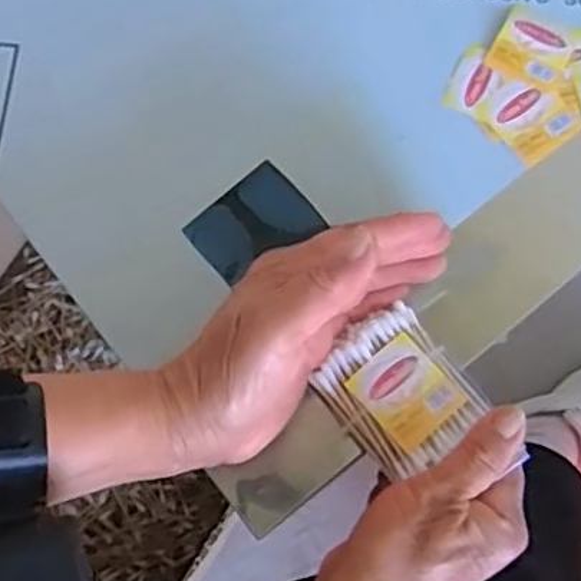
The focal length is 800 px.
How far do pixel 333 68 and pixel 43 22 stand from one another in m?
0.17

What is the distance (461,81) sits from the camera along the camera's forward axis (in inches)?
16.84

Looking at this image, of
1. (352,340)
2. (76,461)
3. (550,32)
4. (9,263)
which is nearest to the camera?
(76,461)

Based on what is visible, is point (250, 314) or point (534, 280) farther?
point (534, 280)

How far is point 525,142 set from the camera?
0.42m

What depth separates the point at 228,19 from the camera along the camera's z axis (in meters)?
0.44

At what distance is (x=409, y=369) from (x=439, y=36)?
0.19m

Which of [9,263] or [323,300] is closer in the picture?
[323,300]

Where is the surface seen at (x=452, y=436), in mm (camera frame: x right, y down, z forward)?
(73, 66, 361)

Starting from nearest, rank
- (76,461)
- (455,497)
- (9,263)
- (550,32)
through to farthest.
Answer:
(76,461)
(455,497)
(550,32)
(9,263)

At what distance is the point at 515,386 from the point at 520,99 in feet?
1.60

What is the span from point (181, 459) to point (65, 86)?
0.23 meters

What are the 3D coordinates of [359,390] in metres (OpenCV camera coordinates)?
(0.032, 0.047, 0.374)

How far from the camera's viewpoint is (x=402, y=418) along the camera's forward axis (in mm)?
366

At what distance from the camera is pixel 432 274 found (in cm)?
38.7

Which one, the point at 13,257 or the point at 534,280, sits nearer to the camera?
the point at 534,280

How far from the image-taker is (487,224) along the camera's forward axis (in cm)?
41.0

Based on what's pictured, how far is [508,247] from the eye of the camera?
40.8cm

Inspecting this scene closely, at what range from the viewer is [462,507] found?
33.6cm

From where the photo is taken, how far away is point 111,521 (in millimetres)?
748

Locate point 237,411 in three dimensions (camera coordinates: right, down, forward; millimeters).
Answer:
(-21, 48, 319)

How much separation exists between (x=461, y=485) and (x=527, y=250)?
13.2 centimetres

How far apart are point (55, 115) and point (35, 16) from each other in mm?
62
